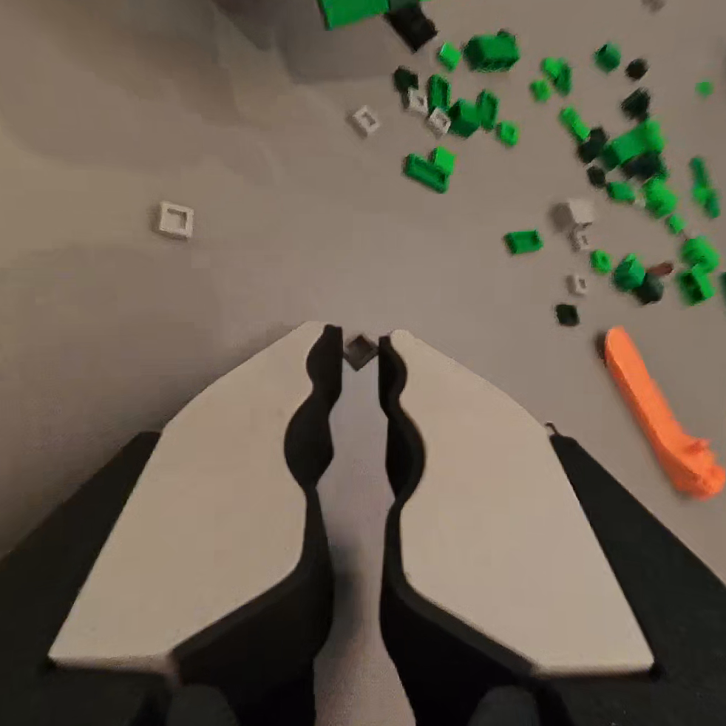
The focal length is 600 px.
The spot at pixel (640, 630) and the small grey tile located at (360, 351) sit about 11.0 cm from each other.
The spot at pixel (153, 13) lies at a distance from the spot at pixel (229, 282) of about 8.0 cm.
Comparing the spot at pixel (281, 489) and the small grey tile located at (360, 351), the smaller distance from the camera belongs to the spot at pixel (281, 489).
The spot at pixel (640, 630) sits 6.6 cm from the camera.
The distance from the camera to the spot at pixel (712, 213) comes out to 32.4 cm.
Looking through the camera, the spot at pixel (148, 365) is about 13.3 cm away.
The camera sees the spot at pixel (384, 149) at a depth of 20.0 cm.
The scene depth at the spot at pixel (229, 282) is 15.2 cm.
